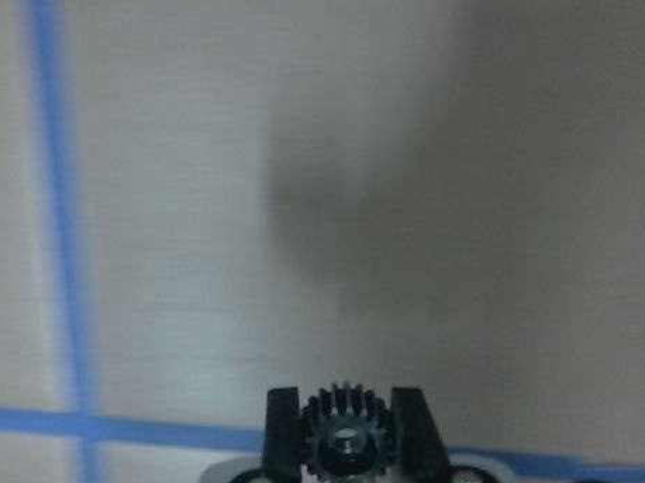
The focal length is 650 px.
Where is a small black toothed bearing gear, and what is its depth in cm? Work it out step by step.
Position in the image: (348, 434)
Endpoints: (303, 436), (392, 436)
Apparent span = 392 - 303 = 89 px
True span: about 1.9 cm
Depth = focal length * true span / apparent span = 650 * 1.9 / 89 = 13.9 cm
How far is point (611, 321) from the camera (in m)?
0.215
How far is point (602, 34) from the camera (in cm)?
19.4
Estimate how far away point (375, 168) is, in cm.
21.1
